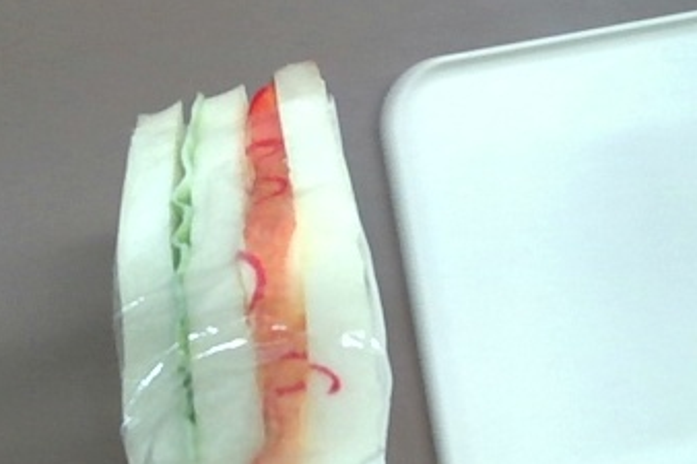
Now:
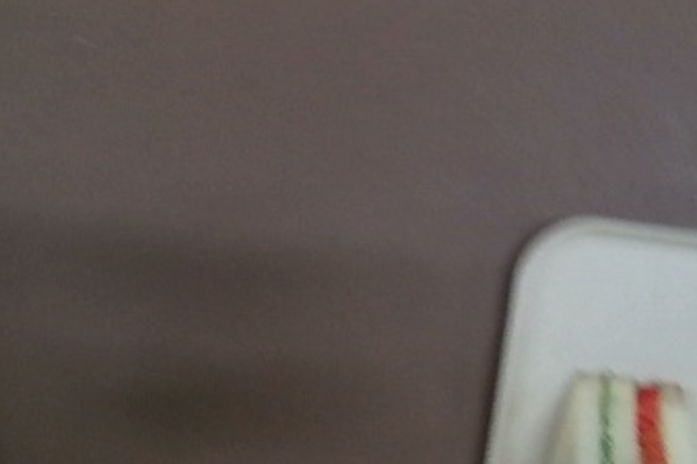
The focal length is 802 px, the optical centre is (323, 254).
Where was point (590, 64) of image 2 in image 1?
out of view
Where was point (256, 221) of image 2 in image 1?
hidden
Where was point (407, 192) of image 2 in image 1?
hidden
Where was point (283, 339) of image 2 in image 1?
hidden
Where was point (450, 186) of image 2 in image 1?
hidden
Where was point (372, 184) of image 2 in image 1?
hidden
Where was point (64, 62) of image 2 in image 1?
out of view
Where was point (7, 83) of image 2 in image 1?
out of view
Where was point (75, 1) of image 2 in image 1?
out of view
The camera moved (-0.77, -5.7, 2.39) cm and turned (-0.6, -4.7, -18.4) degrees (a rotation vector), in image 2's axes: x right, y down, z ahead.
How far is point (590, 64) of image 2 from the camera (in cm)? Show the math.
Same point in image 1: out of view, so can't triangulate
Depth by eye ≈ 36.8 cm
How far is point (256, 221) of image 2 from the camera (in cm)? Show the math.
Same point in image 1: hidden, so can't triangulate
Depth by eye ≈ 39.0 cm
